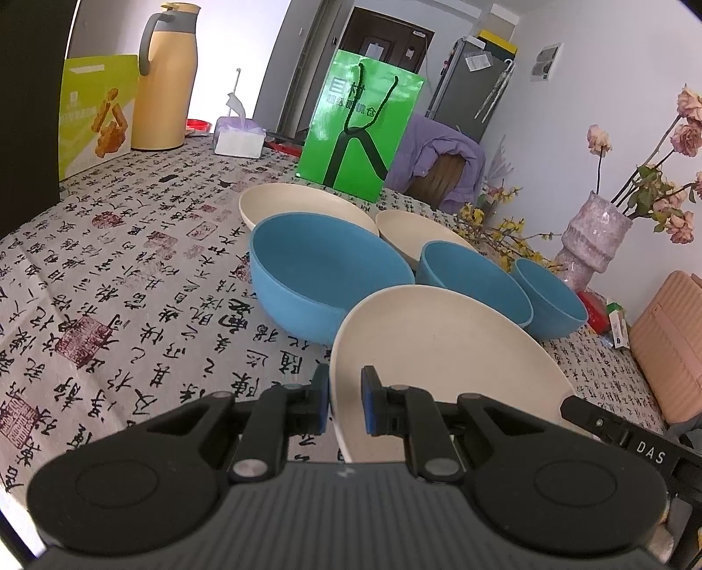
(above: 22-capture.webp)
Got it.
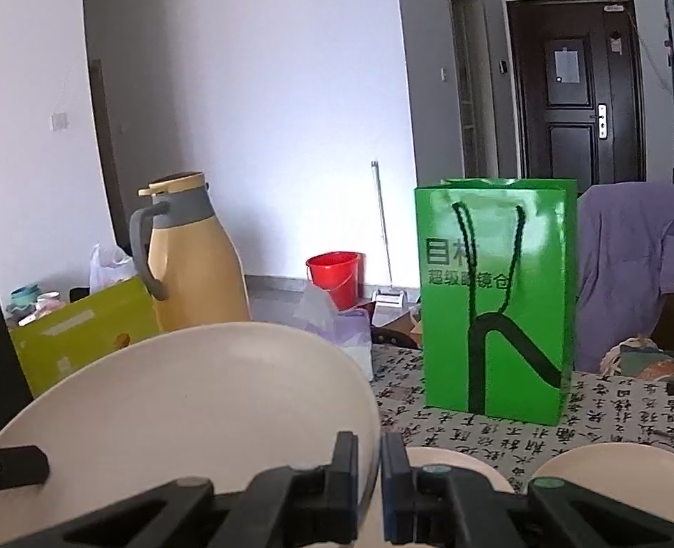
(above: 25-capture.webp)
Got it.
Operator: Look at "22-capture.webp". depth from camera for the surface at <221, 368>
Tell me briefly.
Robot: Close to 24.7 centimeters.
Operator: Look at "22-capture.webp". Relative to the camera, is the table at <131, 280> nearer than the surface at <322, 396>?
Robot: no
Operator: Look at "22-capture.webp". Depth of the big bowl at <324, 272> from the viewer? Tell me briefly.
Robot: Estimated at 35.4 centimeters.
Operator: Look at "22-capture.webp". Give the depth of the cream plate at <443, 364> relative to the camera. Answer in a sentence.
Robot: The camera is 21.9 centimeters from the cream plate at <443, 364>.
